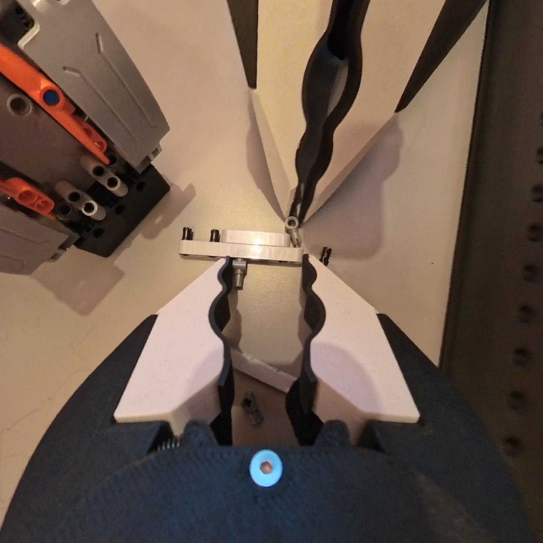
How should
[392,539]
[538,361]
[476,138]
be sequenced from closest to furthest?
[392,539], [538,361], [476,138]

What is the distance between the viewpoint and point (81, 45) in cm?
8.2

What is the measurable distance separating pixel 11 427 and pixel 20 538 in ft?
0.480

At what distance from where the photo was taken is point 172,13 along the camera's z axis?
0.585 feet

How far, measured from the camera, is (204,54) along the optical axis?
0.174 metres

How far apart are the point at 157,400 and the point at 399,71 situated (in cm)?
13.7

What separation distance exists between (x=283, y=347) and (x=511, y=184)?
0.495 feet

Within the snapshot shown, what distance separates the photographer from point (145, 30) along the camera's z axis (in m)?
0.176

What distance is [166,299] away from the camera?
0.494 ft

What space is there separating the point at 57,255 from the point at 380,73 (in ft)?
0.516

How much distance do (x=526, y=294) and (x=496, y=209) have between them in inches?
1.84

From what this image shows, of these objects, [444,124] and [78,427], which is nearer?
[78,427]

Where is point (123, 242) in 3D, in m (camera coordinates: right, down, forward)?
(-0.088, -0.016, 0.155)

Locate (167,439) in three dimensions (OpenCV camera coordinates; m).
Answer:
(-0.025, 0.040, 0.060)

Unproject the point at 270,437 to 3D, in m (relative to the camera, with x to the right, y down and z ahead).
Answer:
(-0.001, 0.092, 0.139)

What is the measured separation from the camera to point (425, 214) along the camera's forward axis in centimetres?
16.1

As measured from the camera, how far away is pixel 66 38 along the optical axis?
0.260ft

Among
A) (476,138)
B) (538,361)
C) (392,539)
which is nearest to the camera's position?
(392,539)

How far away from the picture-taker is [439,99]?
172 millimetres

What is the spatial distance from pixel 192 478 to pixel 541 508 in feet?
0.571

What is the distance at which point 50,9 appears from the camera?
0.075 metres

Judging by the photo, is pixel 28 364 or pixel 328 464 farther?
pixel 28 364
